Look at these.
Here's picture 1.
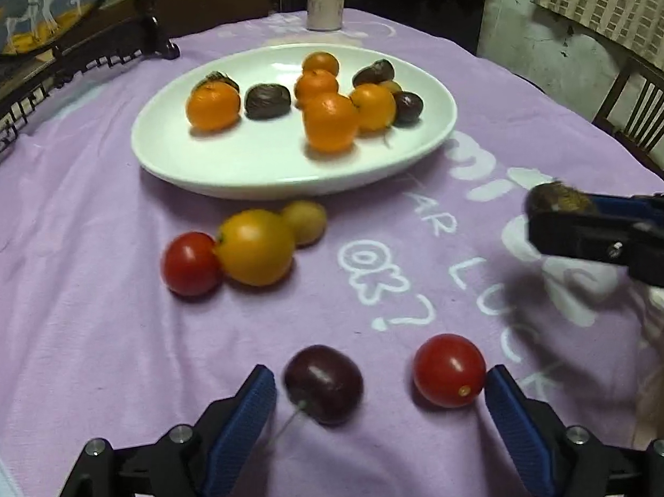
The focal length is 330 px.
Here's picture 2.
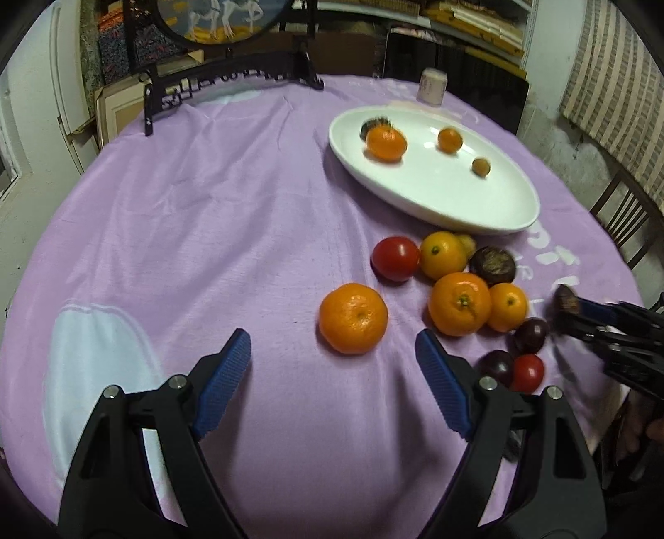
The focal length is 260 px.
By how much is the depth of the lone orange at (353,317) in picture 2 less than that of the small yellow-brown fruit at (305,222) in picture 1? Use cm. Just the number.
3.3
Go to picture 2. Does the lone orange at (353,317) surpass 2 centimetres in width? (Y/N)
Y.
